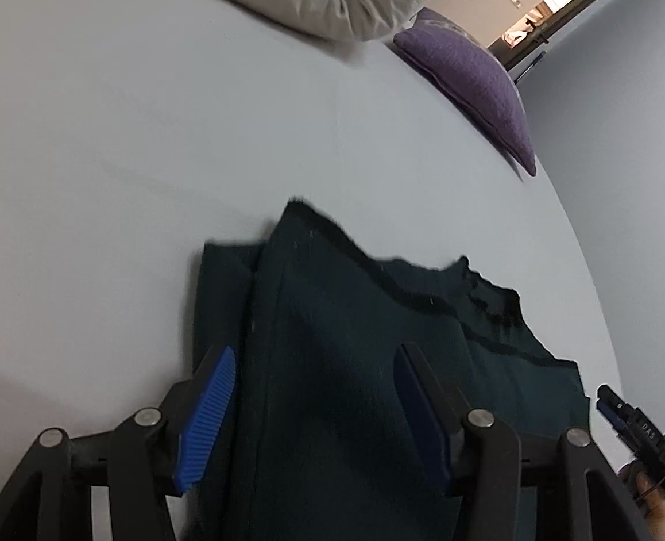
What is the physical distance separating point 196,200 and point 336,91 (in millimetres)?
244

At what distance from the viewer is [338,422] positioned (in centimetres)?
15.6

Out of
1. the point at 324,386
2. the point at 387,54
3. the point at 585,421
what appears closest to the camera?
the point at 324,386

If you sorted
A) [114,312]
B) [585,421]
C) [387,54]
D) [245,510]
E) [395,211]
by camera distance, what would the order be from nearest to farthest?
[245,510], [114,312], [395,211], [585,421], [387,54]

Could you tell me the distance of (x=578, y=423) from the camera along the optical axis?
346mm

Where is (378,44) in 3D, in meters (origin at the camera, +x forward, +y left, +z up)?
(0.564, -0.092, 0.423)

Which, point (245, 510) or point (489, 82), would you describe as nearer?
point (245, 510)

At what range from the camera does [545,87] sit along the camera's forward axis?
80.71 inches

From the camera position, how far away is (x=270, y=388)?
144mm

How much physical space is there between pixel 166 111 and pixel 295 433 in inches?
8.11

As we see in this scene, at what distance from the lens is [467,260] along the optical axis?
32.4cm

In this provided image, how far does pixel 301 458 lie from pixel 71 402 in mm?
99

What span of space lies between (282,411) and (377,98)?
0.40 metres

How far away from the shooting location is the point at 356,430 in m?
0.16

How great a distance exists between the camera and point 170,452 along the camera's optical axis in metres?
0.07

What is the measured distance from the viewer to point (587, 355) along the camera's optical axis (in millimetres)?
513

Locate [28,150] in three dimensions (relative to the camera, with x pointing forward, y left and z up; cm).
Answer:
(12.6, 16.0, 6.2)

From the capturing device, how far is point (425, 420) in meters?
0.09

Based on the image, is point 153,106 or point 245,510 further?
point 153,106

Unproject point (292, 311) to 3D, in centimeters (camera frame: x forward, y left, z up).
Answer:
(16.8, 1.9, -2.0)

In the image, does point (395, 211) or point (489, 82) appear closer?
point (395, 211)

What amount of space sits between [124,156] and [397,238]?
0.699 ft

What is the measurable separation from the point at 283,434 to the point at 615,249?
1.93 metres
